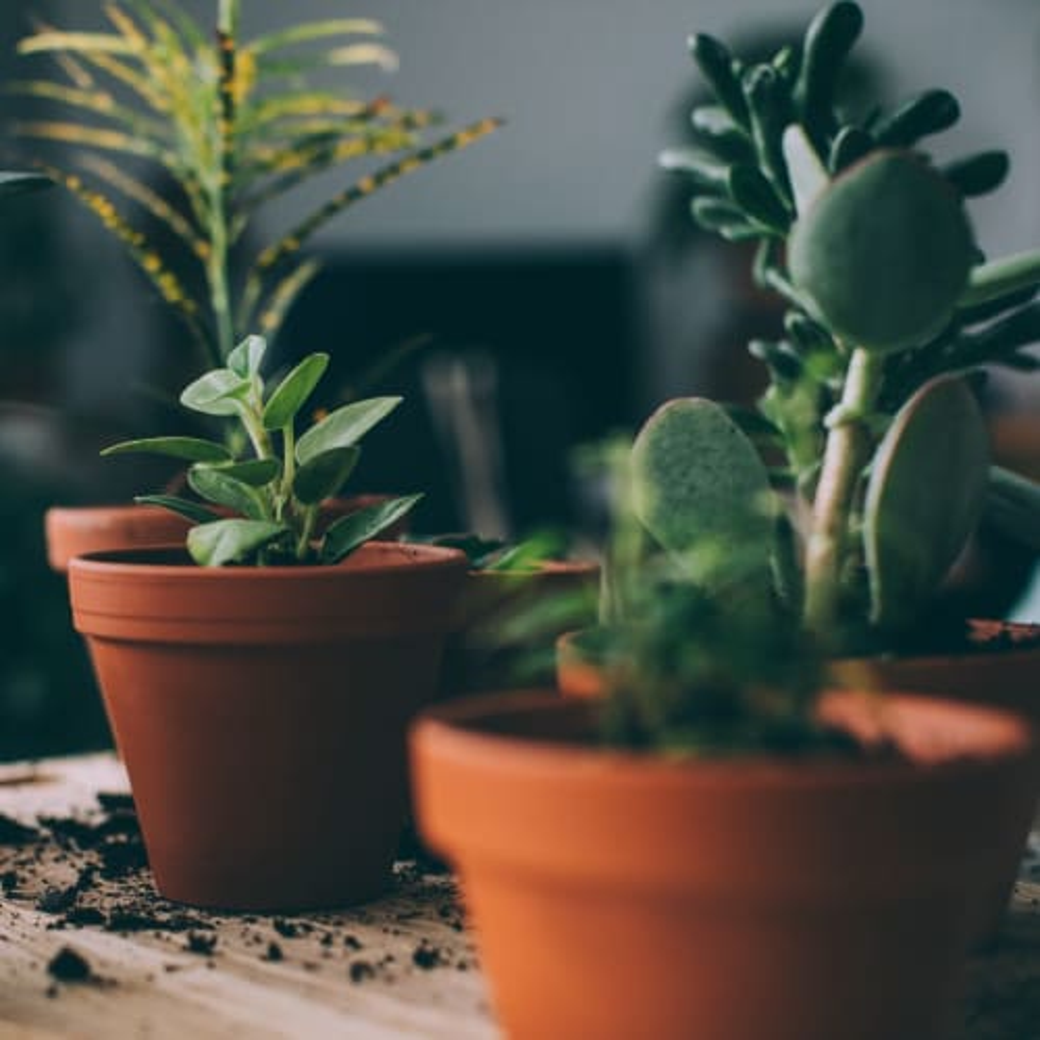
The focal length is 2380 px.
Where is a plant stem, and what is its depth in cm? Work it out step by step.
Pixel: (839, 491)
Edge pixels: (812, 631), (866, 352)
Apparent size = √((866 − 812)² + (631 − 352)²) = 284 px
True size ≈ 7.0 cm
Distance = focal length × true size ÷ apparent size = 2380 × 7.0 ÷ 284 = 58.7 cm
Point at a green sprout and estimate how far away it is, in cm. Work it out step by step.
Pixel: (269, 469)
Edge pixels: (182, 402), (377, 531)
Apparent size = √((377 − 182)² + (531 − 402)²) = 234 px
True size ≈ 6.1 cm
Distance = focal length × true size ÷ apparent size = 2380 × 6.1 ÷ 234 = 62.0 cm
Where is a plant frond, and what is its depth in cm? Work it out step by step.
Pixel: (352, 198)
Edge pixels: (246, 281), (498, 119)
Apparent size = √((498 − 246)² + (281 − 119)²) = 300 px
True size ≈ 9.3 cm
Distance = focal length × true size ÷ apparent size = 2380 × 9.3 ÷ 300 = 73.8 cm
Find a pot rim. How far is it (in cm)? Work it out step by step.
Pixel: (699, 772)
Edge pixels: (412, 741), (1036, 747)
Apparent size = √((1036 − 412)² + (747 − 741)²) = 624 px
True size ≈ 12.1 cm
Distance = focal length × true size ÷ apparent size = 2380 × 12.1 ÷ 624 = 46.2 cm
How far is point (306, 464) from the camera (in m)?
0.61
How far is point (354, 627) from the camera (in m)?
0.60
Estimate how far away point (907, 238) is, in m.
0.52
